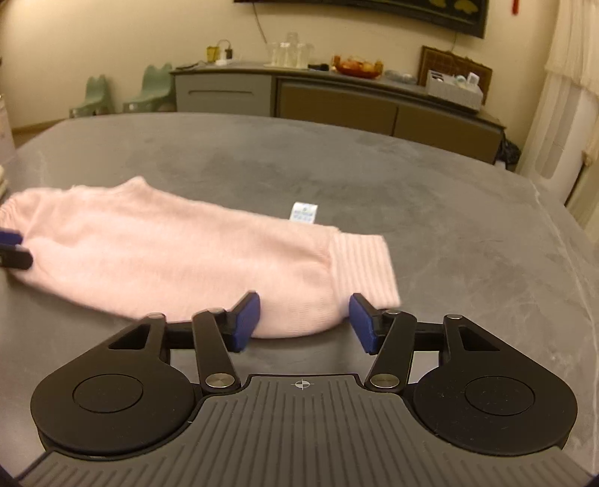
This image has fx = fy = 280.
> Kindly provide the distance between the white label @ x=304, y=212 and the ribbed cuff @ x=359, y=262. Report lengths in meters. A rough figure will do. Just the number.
0.09
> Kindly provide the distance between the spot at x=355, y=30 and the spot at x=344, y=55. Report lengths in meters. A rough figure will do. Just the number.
0.17
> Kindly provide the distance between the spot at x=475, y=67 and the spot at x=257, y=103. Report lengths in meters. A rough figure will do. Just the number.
1.23
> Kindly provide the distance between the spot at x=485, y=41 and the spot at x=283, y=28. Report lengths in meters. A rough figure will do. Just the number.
1.17
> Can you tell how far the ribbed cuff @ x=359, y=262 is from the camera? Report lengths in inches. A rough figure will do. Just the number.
8
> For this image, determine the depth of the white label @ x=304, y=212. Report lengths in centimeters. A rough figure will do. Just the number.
26
